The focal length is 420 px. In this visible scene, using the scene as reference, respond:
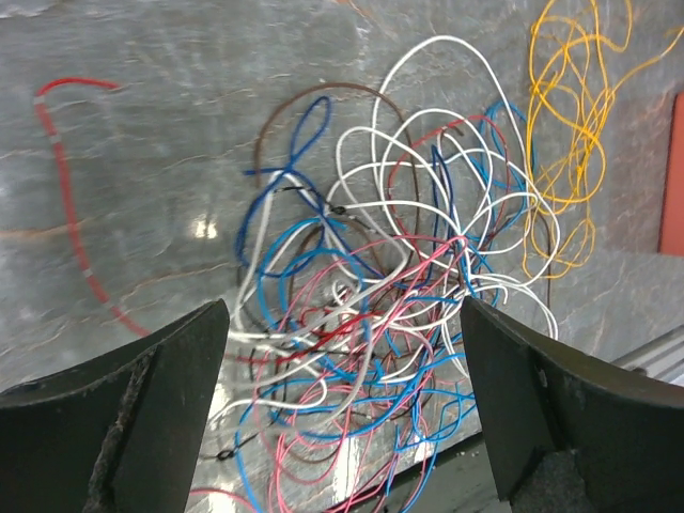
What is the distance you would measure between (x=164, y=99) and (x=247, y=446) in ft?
0.569

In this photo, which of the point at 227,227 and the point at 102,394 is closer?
the point at 102,394

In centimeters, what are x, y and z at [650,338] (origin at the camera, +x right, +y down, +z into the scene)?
(39.4, 10.5, 54.0)

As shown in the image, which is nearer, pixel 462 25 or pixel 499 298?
pixel 462 25

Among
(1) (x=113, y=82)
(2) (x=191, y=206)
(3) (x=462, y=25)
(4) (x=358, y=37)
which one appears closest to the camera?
(1) (x=113, y=82)

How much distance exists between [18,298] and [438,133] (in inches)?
9.26

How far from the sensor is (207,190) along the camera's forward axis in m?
0.191

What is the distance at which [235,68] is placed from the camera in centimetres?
19.1

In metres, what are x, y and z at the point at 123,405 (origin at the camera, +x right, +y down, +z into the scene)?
(-0.043, 0.029, 0.080)

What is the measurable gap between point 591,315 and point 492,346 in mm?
382

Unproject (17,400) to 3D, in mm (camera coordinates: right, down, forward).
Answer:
(-52, 22, 65)

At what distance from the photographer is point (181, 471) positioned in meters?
0.107

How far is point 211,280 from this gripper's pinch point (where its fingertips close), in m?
0.079

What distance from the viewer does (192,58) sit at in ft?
0.591

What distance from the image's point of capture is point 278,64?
203 millimetres

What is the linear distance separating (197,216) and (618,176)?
0.426 meters

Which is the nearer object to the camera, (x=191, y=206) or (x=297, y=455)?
(x=191, y=206)

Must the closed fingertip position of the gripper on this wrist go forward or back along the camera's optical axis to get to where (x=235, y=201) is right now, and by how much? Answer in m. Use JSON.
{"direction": "forward", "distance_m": 0.050}

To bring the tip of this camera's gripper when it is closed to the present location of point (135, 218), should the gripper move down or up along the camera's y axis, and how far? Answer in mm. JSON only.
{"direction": "up", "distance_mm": 35}

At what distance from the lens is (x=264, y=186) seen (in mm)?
206

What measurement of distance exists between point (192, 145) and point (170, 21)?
0.051m

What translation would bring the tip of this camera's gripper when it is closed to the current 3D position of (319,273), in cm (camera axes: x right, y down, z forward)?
(-1.4, -1.0, 8.0)

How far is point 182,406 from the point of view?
0.108m

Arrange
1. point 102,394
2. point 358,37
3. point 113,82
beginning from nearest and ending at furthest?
point 102,394 < point 113,82 < point 358,37

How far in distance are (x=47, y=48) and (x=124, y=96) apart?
28mm

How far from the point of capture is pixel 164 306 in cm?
18.6

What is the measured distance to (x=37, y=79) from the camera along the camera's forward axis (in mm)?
151
